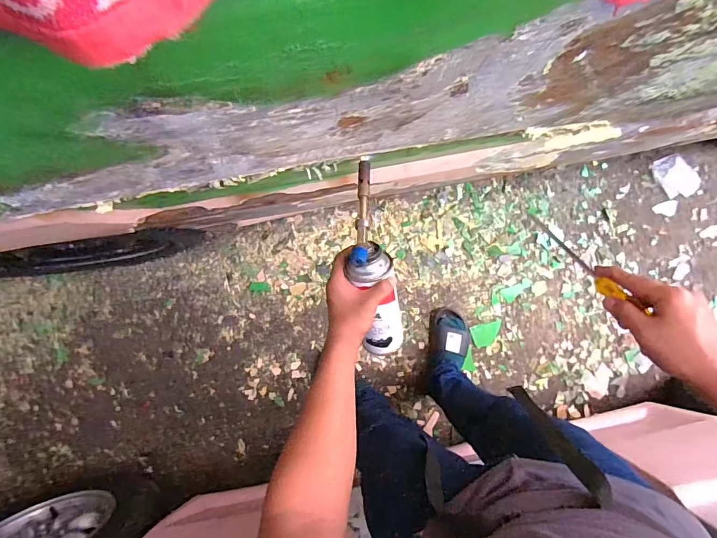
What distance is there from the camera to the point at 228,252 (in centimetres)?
123.6

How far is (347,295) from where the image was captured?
1.754 ft

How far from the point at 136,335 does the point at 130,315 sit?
0.061m

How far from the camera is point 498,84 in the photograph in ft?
1.232

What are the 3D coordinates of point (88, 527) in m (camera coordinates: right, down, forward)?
(-0.638, 0.612, 1.004)

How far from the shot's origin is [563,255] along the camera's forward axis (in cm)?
121.1

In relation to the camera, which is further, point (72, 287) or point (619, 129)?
point (72, 287)

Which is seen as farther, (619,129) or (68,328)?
(68,328)

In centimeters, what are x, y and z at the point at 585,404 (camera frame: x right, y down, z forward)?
(69.5, 41.1, 123.1)

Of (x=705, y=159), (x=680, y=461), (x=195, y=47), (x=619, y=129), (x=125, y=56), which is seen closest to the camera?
(x=125, y=56)

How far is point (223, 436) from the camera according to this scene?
4.035 ft

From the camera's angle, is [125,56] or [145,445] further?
[145,445]

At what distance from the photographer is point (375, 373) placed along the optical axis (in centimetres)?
123.6

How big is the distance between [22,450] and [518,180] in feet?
5.401

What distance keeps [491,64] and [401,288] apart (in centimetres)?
91.8

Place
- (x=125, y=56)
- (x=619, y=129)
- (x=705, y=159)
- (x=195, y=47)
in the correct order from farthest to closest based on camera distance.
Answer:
1. (x=705, y=159)
2. (x=619, y=129)
3. (x=195, y=47)
4. (x=125, y=56)

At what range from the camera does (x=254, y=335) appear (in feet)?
4.057

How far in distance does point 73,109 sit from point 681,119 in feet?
2.852

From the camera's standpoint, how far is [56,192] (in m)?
0.447

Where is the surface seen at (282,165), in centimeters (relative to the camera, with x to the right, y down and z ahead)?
(-9.3, -12.8, 51.6)

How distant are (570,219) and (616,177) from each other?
0.187 meters

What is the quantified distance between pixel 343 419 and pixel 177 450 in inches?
38.59

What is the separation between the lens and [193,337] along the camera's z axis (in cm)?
123.5
